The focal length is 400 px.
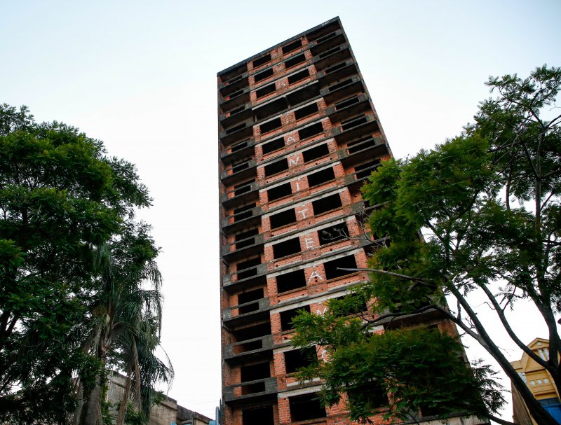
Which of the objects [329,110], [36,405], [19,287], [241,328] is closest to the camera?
[19,287]

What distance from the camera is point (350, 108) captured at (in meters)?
27.8

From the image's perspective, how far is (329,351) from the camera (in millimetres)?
11055

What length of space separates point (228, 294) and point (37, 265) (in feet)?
41.8

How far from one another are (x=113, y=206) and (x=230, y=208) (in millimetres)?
12868

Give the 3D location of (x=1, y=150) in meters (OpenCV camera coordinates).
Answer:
(-8.79, -1.96, 12.62)

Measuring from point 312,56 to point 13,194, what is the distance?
86.2 ft

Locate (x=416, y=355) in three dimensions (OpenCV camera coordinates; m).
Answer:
(3.17, 3.33, 9.34)

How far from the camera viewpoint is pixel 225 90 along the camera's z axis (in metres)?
35.2

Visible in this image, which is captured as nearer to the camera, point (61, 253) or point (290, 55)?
point (61, 253)

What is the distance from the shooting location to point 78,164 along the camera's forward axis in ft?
44.6

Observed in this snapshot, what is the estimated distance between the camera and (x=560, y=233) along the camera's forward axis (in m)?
9.41

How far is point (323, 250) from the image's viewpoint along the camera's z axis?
23.1 metres

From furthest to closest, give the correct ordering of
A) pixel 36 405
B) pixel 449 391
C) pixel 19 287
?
pixel 36 405 > pixel 19 287 > pixel 449 391

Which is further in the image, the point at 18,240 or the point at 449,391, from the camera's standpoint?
the point at 18,240

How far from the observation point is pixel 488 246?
9.52 meters

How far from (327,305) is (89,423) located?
974cm

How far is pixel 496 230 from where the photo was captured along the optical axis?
9.23 m

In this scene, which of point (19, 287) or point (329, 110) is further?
point (329, 110)

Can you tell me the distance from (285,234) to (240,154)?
8829 millimetres

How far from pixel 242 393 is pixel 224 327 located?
3752 millimetres

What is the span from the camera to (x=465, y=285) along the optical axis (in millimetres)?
9625

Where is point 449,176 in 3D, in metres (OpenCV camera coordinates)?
(3.97, -0.84, 9.40)
